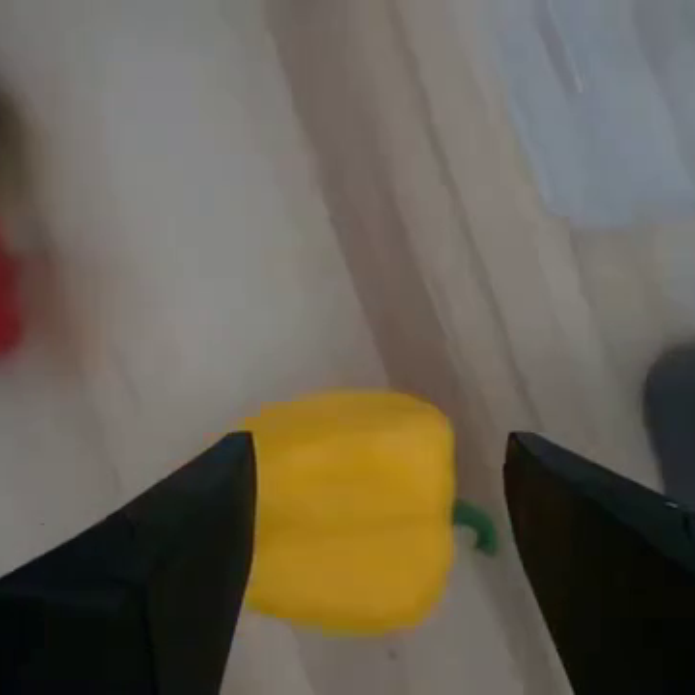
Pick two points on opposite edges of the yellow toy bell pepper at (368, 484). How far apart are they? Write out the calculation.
True size ≈ 7.2 cm
Endpoints: (367, 392), (370, 631)
Size in the image = √((370 − 367)² + (631 − 392)²) = 239 px
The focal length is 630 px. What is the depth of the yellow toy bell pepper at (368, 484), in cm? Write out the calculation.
Depth = focal length × true size ÷ size in the image = 630 × 7.2 ÷ 239 = 19.0 cm
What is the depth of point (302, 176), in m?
0.255
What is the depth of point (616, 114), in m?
0.254
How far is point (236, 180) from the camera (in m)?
0.255
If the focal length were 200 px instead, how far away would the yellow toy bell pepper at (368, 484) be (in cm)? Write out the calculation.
Depth = focal length × true size ÷ size in the image = 200 × 7.2 ÷ 239 = 6.0 cm
